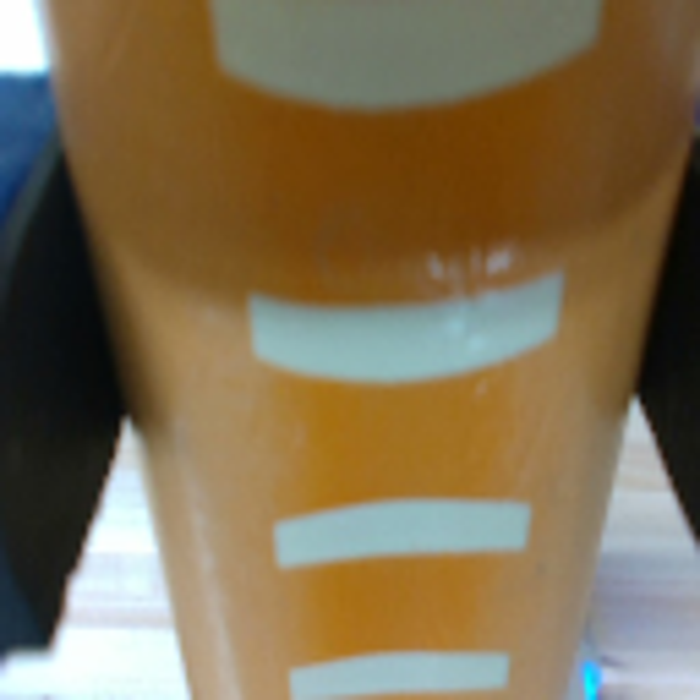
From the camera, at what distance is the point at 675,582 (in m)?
0.498

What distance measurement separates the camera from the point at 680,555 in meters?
0.483

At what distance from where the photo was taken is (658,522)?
1.544 feet

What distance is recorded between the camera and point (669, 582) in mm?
498
